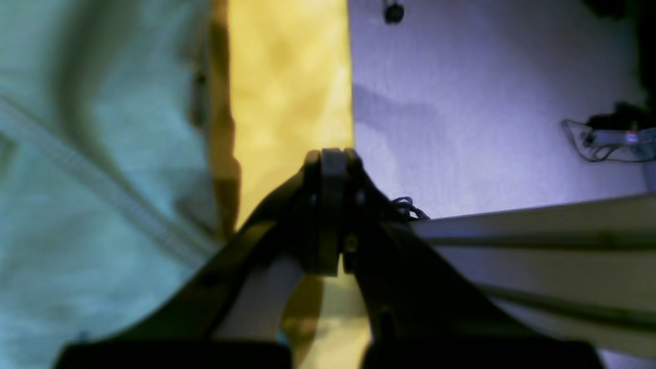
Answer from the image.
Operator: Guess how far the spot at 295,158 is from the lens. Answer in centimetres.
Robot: 16.3 centimeters
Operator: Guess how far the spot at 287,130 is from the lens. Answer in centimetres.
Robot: 16.6 centimeters
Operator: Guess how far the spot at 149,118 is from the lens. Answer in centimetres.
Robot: 14.4 centimeters
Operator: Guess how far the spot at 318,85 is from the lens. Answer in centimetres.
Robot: 17.5 centimeters
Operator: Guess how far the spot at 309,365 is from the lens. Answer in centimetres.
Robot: 13.6 centimeters
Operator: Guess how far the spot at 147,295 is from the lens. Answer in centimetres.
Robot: 12.5 centimeters
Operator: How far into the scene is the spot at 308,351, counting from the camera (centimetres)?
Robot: 13.7 centimeters
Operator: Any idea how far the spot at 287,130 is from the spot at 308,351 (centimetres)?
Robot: 11.4 centimeters
